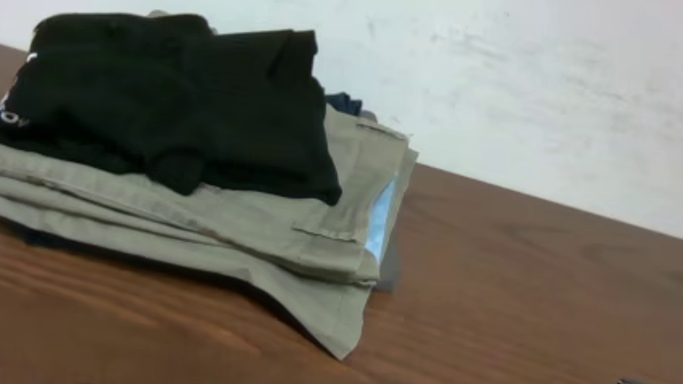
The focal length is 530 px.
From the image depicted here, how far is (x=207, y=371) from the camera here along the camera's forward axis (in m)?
0.288

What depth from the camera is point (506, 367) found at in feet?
1.158

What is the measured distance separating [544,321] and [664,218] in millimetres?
310

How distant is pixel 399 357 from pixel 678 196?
453mm

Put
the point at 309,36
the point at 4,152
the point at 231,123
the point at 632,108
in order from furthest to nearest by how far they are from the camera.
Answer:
1. the point at 632,108
2. the point at 309,36
3. the point at 231,123
4. the point at 4,152

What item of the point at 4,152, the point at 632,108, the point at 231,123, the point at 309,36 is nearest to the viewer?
the point at 4,152

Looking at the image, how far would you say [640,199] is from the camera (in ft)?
1.976

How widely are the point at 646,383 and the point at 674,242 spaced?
0.988 feet

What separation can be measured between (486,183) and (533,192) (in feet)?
0.187

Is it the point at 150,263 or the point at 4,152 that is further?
the point at 150,263

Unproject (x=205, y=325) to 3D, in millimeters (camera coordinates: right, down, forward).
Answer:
(-83, 82, 318)

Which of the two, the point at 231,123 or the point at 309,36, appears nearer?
the point at 231,123

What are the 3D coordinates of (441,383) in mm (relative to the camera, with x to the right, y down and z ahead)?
(64, 122, 324)

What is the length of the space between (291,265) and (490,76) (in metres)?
0.342

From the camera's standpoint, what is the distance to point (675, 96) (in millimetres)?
546

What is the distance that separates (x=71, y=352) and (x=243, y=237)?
0.109m

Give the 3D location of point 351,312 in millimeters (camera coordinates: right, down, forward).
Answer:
(6, 76, 329)

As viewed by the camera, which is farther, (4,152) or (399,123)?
(399,123)

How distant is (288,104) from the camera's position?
383 millimetres

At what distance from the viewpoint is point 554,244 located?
52.5cm

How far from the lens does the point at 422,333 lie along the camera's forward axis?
0.361 m

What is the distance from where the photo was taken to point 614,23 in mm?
520

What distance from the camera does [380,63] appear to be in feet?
1.831
